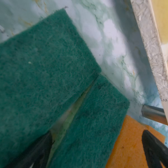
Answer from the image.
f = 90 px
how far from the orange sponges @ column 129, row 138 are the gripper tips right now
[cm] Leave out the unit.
7.3
